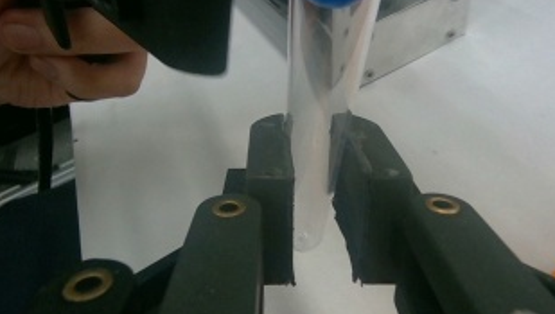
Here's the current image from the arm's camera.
### Determine whether pixel 491,151 is located at a distance greater than 10 centimetres from the camera. Yes or no?
Yes

### Determine whether pixel 545,115 is located at a distance greater than 40 centimetres from the camera. Yes or no?
No

### Determine whether pixel 13,232 is located at a distance greater than 20 centimetres from the camera. Yes or no?
Yes

### Determine whether pixel 202,243 is located at a distance greater than 9 centimetres from the camera. Yes or no?
No

### Determine whether pixel 422,4 is located at a distance greater than 30 centimetres from the camera. Yes or no?
No

### Determine whether pixel 155,176 is located at a distance greater than 60 centimetres from the camera. Yes or no?
No

### How far does pixel 370,101 lie from the point of view of this shot (centimeters)? Use a full sentence.
Pixel 370,101 appears at a camera distance of 26.3 centimetres.

